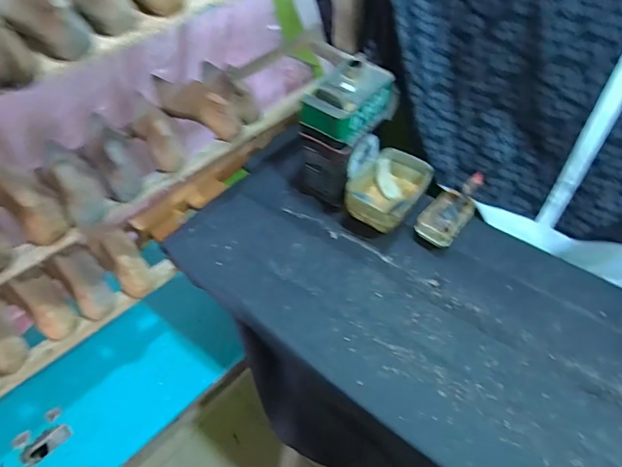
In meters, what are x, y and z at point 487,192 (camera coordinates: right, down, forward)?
(0.383, -0.089, 0.916)

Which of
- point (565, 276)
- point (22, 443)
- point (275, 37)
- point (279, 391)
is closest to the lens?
point (565, 276)

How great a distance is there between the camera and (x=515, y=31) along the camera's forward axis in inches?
30.19

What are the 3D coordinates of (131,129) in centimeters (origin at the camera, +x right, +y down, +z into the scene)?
(-34.1, -19.7, 80.3)

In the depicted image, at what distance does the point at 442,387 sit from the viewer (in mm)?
651

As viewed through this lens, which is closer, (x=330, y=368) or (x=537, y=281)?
(x=330, y=368)

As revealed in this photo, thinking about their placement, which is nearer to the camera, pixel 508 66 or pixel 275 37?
pixel 508 66

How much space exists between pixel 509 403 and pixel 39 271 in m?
0.86

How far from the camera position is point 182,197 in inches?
36.82

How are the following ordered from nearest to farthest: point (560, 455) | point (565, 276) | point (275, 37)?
point (560, 455) → point (565, 276) → point (275, 37)

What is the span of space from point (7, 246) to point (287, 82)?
952 mm

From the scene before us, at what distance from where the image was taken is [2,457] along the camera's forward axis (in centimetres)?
85.4

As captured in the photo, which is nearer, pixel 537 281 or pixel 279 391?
pixel 537 281

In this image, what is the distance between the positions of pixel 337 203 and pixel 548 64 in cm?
46.1

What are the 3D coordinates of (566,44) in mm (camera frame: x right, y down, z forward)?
(439, -326, 726)

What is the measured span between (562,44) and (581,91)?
89mm

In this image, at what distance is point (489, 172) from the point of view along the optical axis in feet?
3.13

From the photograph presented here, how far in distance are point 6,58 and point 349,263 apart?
23.50 inches

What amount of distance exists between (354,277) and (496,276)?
269mm

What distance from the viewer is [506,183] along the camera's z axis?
3.134ft

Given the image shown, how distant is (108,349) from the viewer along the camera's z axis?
1001 millimetres

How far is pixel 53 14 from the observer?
490 millimetres

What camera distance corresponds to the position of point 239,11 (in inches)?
47.51
